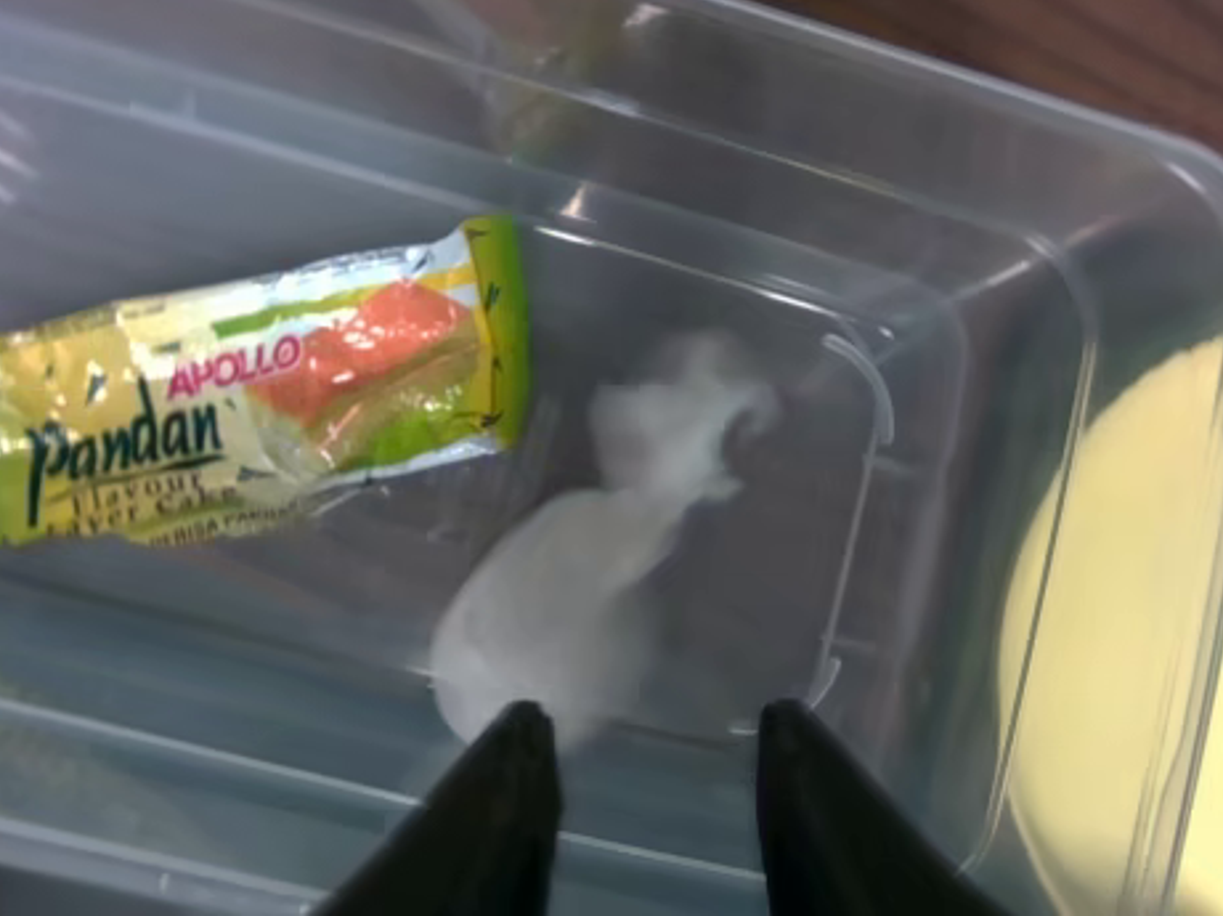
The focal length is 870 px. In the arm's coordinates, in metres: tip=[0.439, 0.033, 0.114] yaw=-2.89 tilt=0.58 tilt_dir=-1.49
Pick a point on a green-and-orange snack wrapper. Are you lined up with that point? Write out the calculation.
Green-and-orange snack wrapper: pixel (229, 386)
Going straight down, the gripper lands at: (587, 633)
Error right in the image ≈ -0.081 m
Error up in the image ≈ 0.055 m
Image right, in the arm's axes = (cos(yaw), sin(yaw)) = (cos(-2.89), sin(-2.89)) = (-0.969, -0.249)
Image up, in the arm's axes = (-sin(yaw), cos(yaw)) = (0.249, -0.969)
Move = error right × image right + error up × image up = -0.081 × (-0.969, -0.249) + 0.055 × (0.249, -0.969) = (0.092, -0.033) m
Goal = tip + move = (0.439, 0.033) + (0.092, -0.033) = (0.531, 0.000) m
Length of the move = √(0.092² + (-0.033)²) = 0.098 m
Lined up (within 0.02 m)? 0.098 ≥ 0.02, so no
